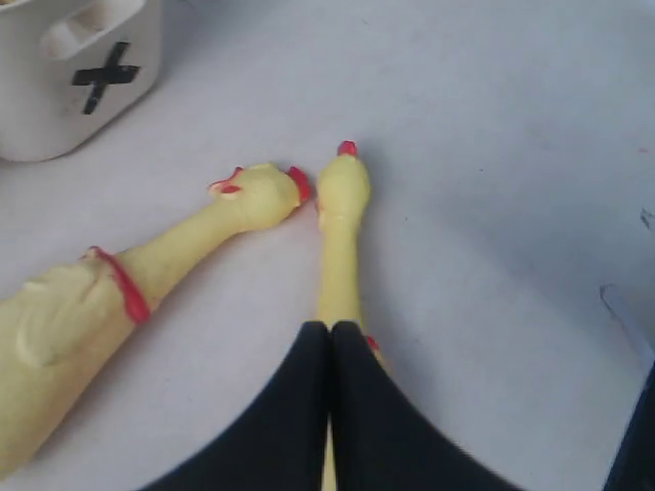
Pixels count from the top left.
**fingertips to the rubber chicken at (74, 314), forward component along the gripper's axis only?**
0.118 m

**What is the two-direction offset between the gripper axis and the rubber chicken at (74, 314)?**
0.126 m left; 0.059 m down

